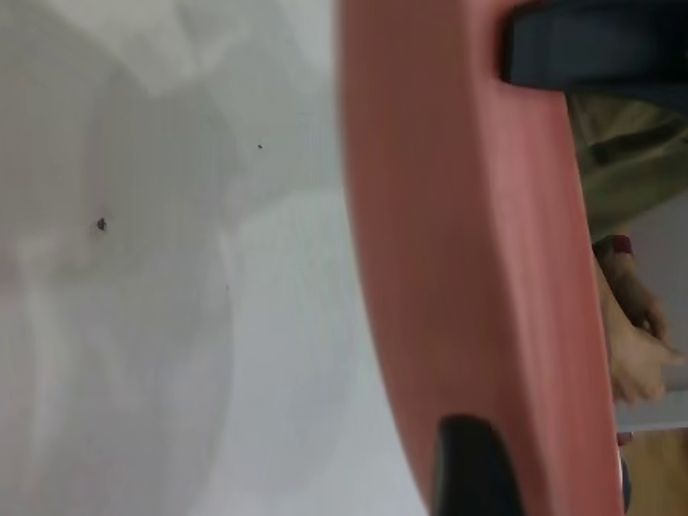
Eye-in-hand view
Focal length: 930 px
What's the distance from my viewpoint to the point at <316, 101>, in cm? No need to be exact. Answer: 46 centimeters
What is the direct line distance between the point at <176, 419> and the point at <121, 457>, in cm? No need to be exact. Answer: 3 centimeters
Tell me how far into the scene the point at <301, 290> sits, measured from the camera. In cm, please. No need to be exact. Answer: 42 centimeters
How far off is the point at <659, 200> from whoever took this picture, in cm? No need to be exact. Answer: 116 centimeters
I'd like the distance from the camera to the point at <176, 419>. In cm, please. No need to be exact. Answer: 34 centimeters
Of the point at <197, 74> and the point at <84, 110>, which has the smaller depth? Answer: The point at <84, 110>
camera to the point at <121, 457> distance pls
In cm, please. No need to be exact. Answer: 32 centimeters
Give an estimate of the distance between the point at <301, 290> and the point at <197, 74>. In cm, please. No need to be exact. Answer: 11 centimeters
